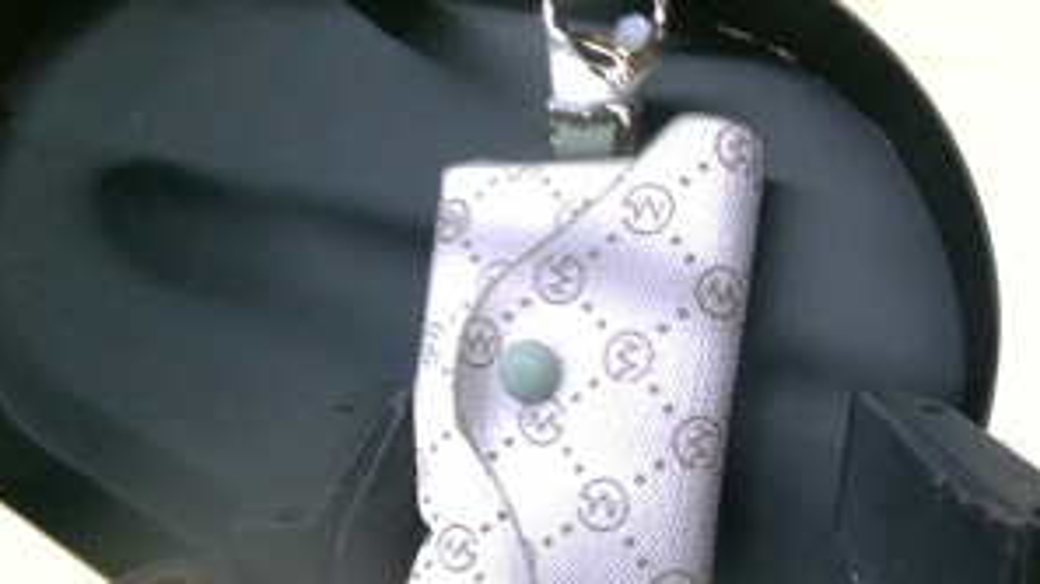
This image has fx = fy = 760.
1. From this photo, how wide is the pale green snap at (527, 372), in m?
It's about 0.011 m across.
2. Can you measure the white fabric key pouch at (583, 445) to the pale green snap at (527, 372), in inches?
Looks like 0.6 in.
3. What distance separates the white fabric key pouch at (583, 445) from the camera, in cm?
It's 13.0 cm away.
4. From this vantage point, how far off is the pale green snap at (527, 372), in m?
Depth: 0.131 m.
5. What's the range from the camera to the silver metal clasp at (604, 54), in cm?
About 13.7 cm.
